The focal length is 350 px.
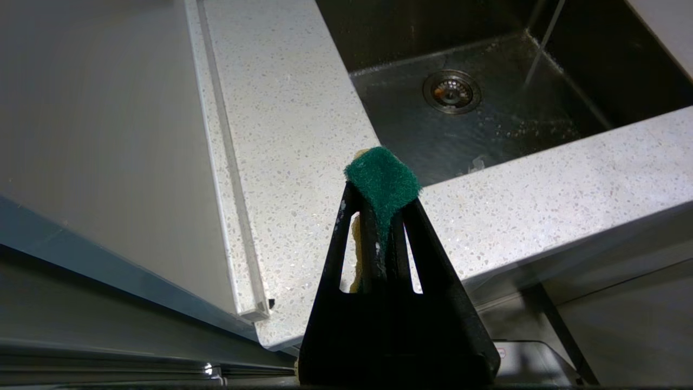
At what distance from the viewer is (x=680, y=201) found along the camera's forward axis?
1.191 ft

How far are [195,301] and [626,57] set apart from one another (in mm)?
702

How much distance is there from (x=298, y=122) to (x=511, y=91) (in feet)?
1.771

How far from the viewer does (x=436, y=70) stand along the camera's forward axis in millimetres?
753

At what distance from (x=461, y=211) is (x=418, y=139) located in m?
0.353

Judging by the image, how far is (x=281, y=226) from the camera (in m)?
0.331

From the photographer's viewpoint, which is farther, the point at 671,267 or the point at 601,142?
the point at 671,267

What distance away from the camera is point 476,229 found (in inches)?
13.42

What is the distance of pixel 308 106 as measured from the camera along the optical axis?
0.399 meters

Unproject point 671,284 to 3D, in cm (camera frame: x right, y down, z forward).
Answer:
(64.7, 17.2, 68.9)

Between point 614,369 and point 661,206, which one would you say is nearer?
point 661,206

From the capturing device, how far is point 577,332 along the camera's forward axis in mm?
997

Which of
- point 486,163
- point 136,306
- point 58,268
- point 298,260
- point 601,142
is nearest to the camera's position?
point 58,268

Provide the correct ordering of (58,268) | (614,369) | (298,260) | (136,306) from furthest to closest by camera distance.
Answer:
1. (614,369)
2. (298,260)
3. (136,306)
4. (58,268)

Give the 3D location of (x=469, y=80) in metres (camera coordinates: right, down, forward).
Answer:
(0.259, -0.252, 0.740)

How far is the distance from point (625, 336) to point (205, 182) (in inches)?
40.13

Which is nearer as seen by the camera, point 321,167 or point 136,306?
point 136,306

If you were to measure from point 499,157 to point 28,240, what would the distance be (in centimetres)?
67.6

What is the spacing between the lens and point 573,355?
1.022 meters

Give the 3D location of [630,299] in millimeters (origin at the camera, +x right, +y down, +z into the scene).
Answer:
(651, 231, 792)

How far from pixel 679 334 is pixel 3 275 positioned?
100.9 centimetres

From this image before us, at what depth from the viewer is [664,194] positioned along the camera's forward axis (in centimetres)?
36.6

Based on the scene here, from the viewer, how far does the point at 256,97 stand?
1.302ft
